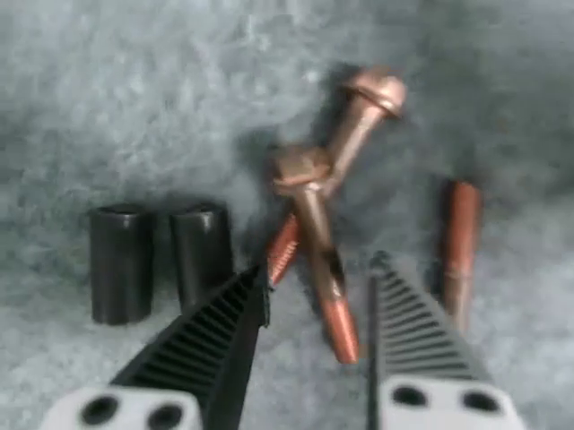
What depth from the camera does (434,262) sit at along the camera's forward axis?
0.135 meters

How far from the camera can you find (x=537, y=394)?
0.465 feet

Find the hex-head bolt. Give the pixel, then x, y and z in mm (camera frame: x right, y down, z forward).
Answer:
(314, 227), at (9, 4, 125)

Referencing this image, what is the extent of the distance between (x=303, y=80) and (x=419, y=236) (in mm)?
63

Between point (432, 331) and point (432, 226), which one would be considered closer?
point (432, 331)

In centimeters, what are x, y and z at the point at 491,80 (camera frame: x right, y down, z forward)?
(6.4, -4.2, 12.7)

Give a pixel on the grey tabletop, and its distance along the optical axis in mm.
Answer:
[134, 81], 126 mm

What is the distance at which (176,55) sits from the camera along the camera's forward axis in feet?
0.413

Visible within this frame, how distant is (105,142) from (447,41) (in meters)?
0.112

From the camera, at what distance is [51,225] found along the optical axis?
131mm

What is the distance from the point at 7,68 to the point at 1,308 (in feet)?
0.255

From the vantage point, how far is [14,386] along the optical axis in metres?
0.138

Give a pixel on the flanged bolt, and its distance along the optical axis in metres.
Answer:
(359, 125), 0.119 metres

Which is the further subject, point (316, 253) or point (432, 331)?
point (316, 253)

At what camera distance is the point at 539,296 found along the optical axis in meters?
0.137

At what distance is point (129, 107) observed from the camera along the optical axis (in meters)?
0.127

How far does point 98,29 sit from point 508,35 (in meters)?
0.127

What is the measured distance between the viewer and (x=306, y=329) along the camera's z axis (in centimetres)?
13.7

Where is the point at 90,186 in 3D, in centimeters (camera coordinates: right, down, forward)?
(-6.3, -0.9, 13.0)
